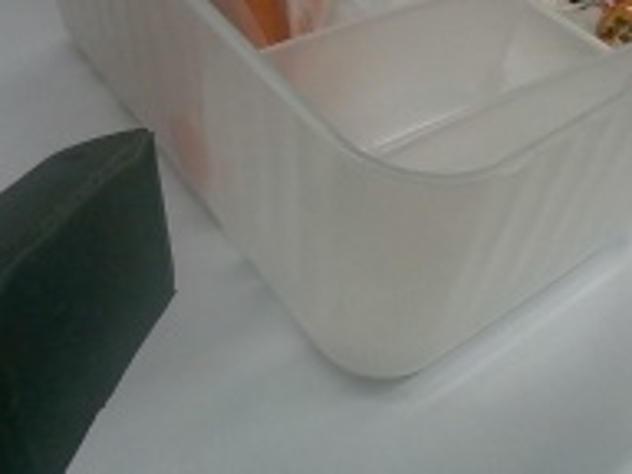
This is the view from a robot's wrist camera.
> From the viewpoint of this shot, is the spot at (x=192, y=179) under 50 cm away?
yes
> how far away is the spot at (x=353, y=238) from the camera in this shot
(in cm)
Roughly 15 cm.
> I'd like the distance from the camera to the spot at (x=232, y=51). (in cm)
16 cm, roughly.
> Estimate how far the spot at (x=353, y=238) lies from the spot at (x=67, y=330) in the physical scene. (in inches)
That's roughly 3 in.
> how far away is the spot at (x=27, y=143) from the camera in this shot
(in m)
I'd estimate 0.27 m.
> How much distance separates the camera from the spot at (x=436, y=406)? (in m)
Maybe 0.20 m.
